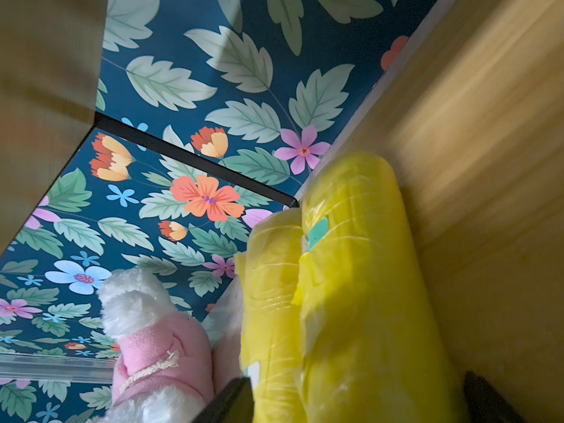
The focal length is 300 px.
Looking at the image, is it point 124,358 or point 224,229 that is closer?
point 124,358

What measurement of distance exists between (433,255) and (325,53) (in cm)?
20.8

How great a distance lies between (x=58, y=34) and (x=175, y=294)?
0.466m

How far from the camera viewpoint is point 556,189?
8.1 cm

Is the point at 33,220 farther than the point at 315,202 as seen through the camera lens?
Yes

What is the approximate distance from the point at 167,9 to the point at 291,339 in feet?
0.828

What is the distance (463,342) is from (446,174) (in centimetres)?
6.9

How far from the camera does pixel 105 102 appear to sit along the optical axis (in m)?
0.323

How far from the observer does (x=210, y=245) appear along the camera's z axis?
0.465 meters

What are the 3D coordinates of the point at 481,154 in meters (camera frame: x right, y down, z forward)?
(0.085, -0.023, 0.112)

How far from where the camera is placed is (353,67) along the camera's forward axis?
269 millimetres

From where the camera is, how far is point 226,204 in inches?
15.96

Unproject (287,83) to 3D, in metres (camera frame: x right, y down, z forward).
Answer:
(0.009, -0.111, 0.287)

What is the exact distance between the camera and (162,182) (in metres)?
0.389

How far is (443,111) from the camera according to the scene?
0.465 ft

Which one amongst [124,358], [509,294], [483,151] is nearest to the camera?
[509,294]

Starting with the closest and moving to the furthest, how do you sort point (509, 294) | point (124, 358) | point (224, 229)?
1. point (509, 294)
2. point (124, 358)
3. point (224, 229)

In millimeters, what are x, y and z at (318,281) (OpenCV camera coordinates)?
(15, 25, 111)

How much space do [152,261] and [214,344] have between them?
0.515 ft

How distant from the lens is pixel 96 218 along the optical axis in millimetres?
439

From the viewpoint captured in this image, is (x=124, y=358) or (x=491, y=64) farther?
(x=124, y=358)

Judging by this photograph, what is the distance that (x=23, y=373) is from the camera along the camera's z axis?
720 mm

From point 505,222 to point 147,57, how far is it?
11.80 inches
